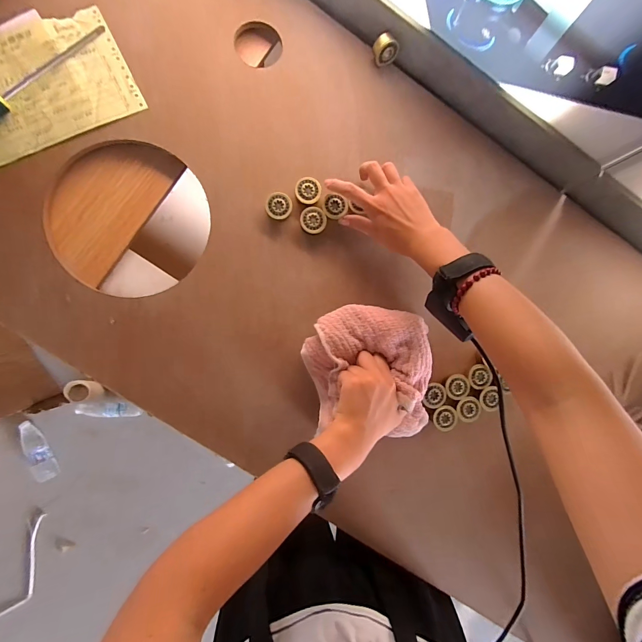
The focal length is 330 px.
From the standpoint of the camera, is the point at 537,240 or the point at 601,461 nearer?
the point at 601,461

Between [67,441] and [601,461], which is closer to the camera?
[601,461]

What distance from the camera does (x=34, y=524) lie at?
117.0 centimetres

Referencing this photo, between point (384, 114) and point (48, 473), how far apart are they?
4.885 ft

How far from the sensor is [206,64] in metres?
0.428

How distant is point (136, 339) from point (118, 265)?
0.104 metres

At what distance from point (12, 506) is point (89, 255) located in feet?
4.313

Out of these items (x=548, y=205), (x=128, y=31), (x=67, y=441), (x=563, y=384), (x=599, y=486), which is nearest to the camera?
(x=599, y=486)

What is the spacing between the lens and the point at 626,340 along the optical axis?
504mm

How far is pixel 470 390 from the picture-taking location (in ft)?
1.495

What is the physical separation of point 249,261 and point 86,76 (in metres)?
0.295

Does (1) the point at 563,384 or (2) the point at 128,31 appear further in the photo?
(2) the point at 128,31

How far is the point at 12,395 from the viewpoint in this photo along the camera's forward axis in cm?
103.2

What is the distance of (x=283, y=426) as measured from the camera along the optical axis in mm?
447

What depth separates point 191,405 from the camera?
0.426 metres

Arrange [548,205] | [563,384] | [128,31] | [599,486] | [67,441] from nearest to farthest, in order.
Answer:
[599,486]
[563,384]
[128,31]
[548,205]
[67,441]

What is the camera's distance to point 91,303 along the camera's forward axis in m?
0.409

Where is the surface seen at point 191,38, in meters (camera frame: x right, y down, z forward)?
(-0.169, -0.367, 0.425)

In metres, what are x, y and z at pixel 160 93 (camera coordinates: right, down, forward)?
(-0.205, -0.290, 0.418)

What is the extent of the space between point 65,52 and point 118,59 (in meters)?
0.059

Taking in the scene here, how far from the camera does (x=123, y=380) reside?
0.416m

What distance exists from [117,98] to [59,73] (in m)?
0.068

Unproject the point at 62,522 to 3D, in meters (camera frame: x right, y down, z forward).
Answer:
(-0.976, 0.759, 1.234)
